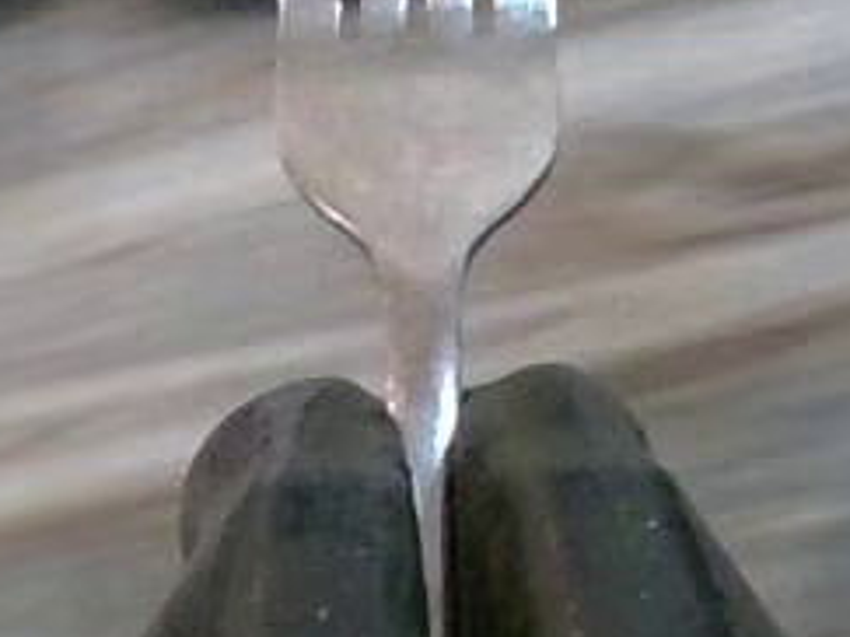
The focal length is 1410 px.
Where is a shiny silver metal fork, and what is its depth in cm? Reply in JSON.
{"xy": [418, 106], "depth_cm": 11.9}
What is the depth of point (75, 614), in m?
0.17
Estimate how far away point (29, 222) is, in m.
0.26
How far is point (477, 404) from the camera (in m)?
0.09
